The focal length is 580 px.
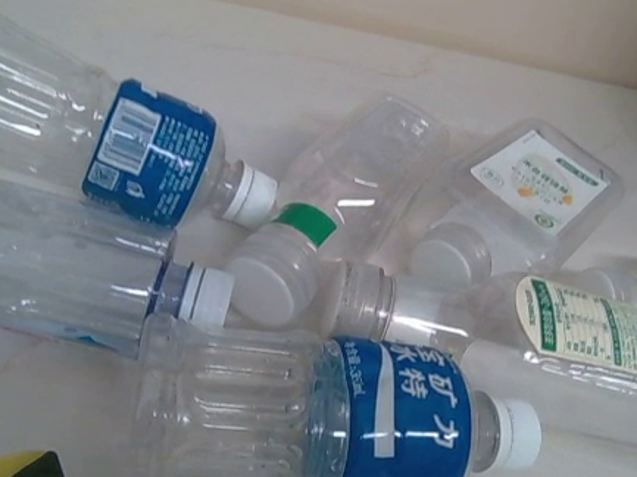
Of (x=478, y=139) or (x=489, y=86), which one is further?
(x=489, y=86)

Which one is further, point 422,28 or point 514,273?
point 422,28

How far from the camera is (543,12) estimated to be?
0.545m

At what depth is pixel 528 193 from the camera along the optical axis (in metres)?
0.330

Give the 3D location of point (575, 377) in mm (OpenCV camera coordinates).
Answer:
(109, 59, 237)

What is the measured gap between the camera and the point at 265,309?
0.834 ft

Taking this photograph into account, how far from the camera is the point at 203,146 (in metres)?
0.271

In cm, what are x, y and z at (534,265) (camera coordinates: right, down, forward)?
(11.0, 1.4, 29.0)

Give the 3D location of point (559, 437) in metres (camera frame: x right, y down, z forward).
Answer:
(0.121, 0.100, 0.279)

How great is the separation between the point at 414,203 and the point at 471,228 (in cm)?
3.3

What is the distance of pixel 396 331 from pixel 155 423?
0.364 ft

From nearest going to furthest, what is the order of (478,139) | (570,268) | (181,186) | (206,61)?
(181,186), (570,268), (206,61), (478,139)

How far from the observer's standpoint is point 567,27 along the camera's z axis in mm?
560

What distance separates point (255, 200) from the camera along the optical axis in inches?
11.63

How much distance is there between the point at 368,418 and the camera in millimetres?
190

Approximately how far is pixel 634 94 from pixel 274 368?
1.925 feet

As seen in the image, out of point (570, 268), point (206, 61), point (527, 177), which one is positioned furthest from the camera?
point (206, 61)

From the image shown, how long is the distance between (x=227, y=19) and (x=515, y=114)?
254 mm

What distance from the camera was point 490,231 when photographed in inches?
11.75

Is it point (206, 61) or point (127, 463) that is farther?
point (206, 61)

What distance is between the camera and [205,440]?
0.588 feet

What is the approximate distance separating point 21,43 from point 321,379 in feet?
0.625

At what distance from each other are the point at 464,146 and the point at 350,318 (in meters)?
0.242
